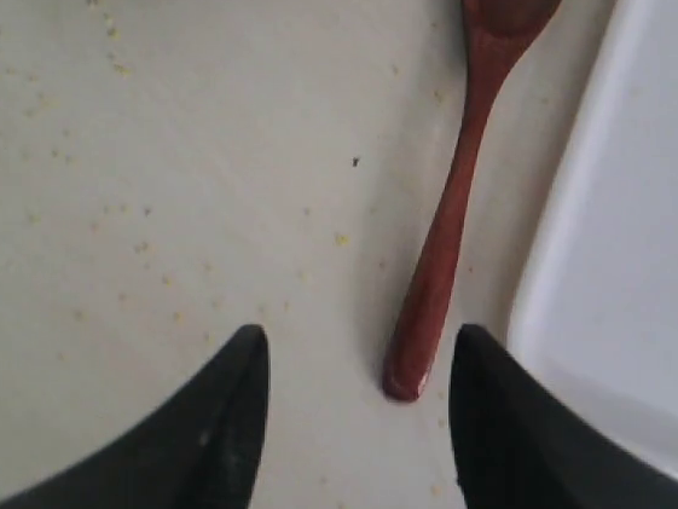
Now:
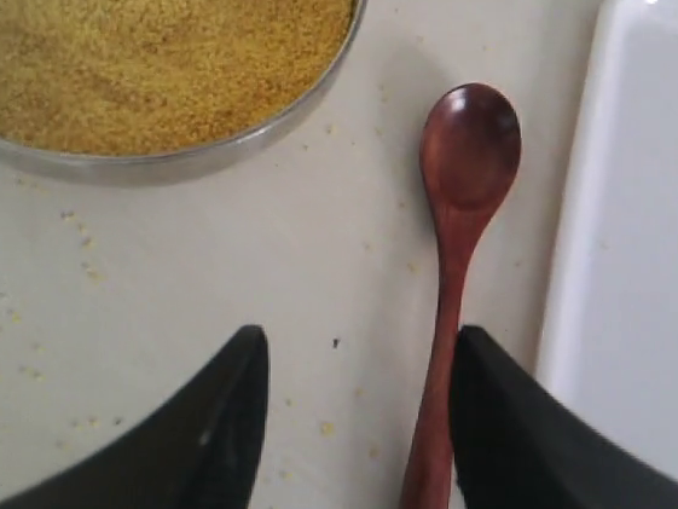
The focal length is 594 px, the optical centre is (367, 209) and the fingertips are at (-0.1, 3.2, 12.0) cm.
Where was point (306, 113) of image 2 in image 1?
out of view
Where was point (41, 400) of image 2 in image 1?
[74, 185]
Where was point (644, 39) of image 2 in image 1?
out of view
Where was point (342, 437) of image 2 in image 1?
[355, 248]
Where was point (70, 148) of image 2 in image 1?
out of view
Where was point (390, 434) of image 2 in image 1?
[400, 249]
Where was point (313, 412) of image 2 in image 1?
[330, 224]
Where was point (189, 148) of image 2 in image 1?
out of view
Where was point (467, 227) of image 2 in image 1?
[499, 57]
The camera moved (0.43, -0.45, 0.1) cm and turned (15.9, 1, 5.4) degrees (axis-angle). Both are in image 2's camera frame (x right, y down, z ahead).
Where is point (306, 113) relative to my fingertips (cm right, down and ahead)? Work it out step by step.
In image 1: out of view, so can't triangulate
Estimated depth ≈ 17.7 cm
Right of the camera = (x − centre x) × depth / focal length = (306 − 367) × 17.7 / 594 = -1.8 cm
Down from the camera = (y − centre y) × depth / focal length = (113 − 209) × 17.7 / 594 = -2.9 cm
Offset = (right, down, depth) − fingertips = (-1.8, -2.9, 17.7) − (-0.1, 3.2, 12.0) = (-1.7, -6.1, 5.7) cm
Is that point where the fingertips would close? no
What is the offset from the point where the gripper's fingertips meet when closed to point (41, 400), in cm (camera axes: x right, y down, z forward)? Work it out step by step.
In image 1: (74, 185)
Lens distortion: small, but the shift is too small to rely on once the turn is undone
Estimated depth ≈ 18.6 cm
Right of the camera = (x − centre x) × depth / focal length = (41 − 367) × 18.6 / 594 = -10.2 cm
Down from the camera = (y − centre y) × depth / focal length = (400 − 209) × 18.6 / 594 = 6.0 cm
Offset = (right, down, depth) − fingertips = (-10.2, 6.0, 18.6) − (-0.1, 3.2, 12.0) = (-10.1, 2.8, 6.6) cm
Is that point where the fingertips would close? no
